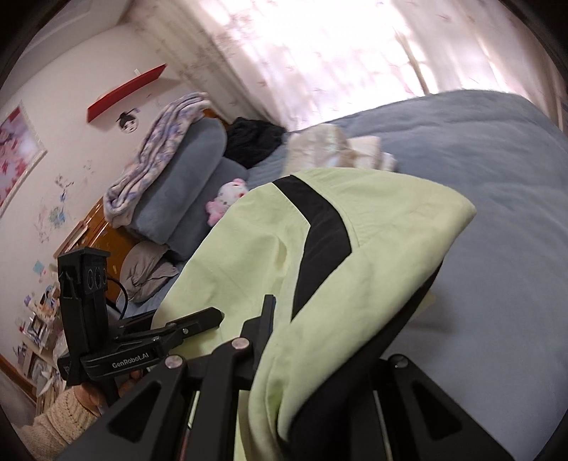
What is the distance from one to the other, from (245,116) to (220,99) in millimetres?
240

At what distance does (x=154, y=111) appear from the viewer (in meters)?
1.182

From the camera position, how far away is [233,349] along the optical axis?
0.072m

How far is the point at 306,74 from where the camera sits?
0.966m

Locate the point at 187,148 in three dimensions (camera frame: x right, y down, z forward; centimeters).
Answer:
(-40.5, -39.3, 77.3)

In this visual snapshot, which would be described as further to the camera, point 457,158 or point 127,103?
point 127,103

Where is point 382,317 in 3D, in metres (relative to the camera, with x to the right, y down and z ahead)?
(0.031, 0.024, 0.061)

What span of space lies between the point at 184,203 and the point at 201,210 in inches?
4.24

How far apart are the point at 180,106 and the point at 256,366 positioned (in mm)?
983

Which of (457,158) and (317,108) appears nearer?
(457,158)

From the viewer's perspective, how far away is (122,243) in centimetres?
98.9

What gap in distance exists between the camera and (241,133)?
4.063ft

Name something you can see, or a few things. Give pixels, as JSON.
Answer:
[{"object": "green garment", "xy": [373, 248]}]

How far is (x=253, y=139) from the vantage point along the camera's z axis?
1.244 metres

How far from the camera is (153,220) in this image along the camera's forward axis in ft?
2.356

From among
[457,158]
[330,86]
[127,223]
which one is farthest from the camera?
[330,86]

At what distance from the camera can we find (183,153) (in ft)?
2.507

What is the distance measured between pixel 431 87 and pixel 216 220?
127.4cm
